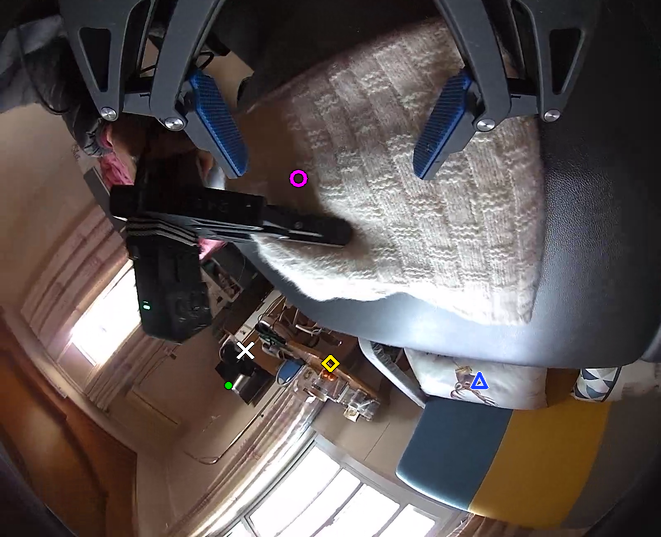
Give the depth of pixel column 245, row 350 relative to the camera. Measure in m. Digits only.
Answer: 2.01
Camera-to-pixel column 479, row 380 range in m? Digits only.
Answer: 0.58
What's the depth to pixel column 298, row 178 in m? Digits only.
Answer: 0.17
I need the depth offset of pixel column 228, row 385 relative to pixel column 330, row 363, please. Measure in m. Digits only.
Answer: 1.29
